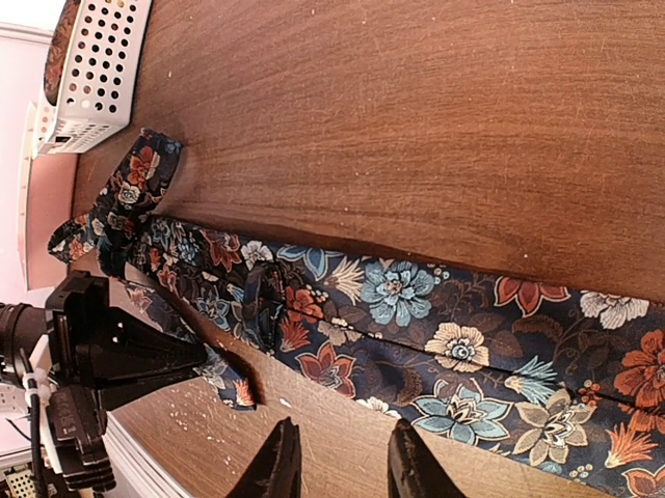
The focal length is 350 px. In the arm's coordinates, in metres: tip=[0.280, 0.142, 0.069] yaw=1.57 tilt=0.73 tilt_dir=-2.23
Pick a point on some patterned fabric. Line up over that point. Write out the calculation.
Patterned fabric: at (541, 376)
Going straight down, the gripper lands at: (418, 379)
Gap right in the picture: about 0.049 m
Gap up in the picture: about 0.006 m
Picture right, in the arm's axes = (cos(yaw), sin(yaw)) = (cos(1.57), sin(1.57)) = (0.001, 1.000)
Picture up, in the arm's axes = (-sin(yaw), cos(yaw)) = (-1.000, 0.001)
Move = gap right * picture right + gap up * picture up = 0.049 * (0.001, 1.000) + 0.006 * (-1.000, 0.001) = (-0.006, 0.049) m
Target = tip + move = (0.280, 0.142) + (-0.006, 0.049) = (0.274, 0.191) m
Distance to move = sqrt((-0.006)^2 + 0.049^2) = 0.049 m
Already lined up (within 0.02 m)? 0.049 >= 0.02, so no
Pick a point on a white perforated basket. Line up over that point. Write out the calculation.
White perforated basket: at (94, 109)
Going straight down, the gripper lands at: (418, 379)
Gap right in the picture: about -0.287 m
Gap up in the picture: about 0.193 m
Picture right, in the arm's axes = (cos(yaw), sin(yaw)) = (cos(1.57), sin(1.57)) = (0.001, 1.000)
Picture up, in the arm's axes = (-sin(yaw), cos(yaw)) = (-1.000, 0.001)
Move = gap right * picture right + gap up * picture up = -0.287 * (0.001, 1.000) + 0.193 * (-1.000, 0.001) = (-0.193, -0.287) m
Target = tip + move = (0.280, 0.142) + (-0.193, -0.287) = (0.087, -0.145) m
Distance to move = sqrt((-0.193)^2 + (-0.287)^2) = 0.346 m
Already lined up (within 0.02 m)? 0.346 >= 0.02, so no
